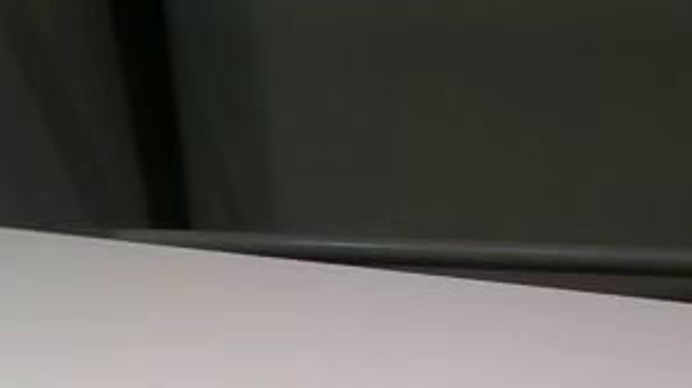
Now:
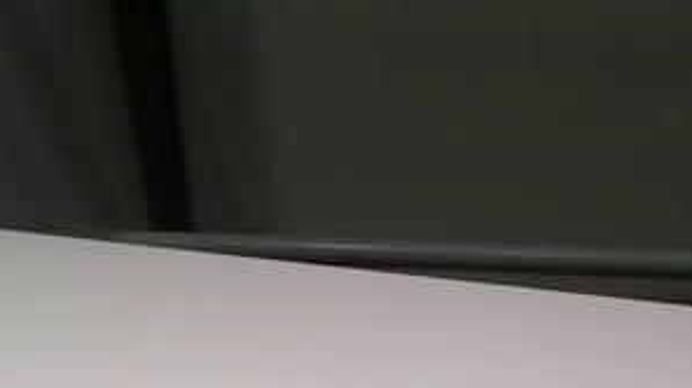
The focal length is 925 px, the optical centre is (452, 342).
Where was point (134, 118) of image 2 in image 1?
[133, 116]
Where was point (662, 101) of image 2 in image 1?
[662, 99]
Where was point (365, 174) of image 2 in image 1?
[365, 172]
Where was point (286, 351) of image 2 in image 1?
[285, 349]
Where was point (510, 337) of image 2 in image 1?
[510, 334]
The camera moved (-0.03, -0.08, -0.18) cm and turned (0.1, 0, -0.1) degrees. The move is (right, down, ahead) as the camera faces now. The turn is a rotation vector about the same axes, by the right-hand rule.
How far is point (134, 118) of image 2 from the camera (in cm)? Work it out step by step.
Match in image 1: (133, 116)
Lens distortion: small
Corrected for the turn = (133, 116) rotated by (-0.1, 0, 0.1) degrees = (134, 117)
Disparity in y = 117 − 118 = -1 px, too small to triangulate
Depth ≈ 98.1 cm
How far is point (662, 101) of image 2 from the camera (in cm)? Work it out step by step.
Match in image 1: (662, 99)
Lens distortion: small
Corrected for the turn = (662, 99) rotated by (-0.1, 0, 0.1) degrees = (662, 101)
Disparity in x = 662 − 662 = 0 px, too small to triangulate
Depth ≈ 89.0 cm
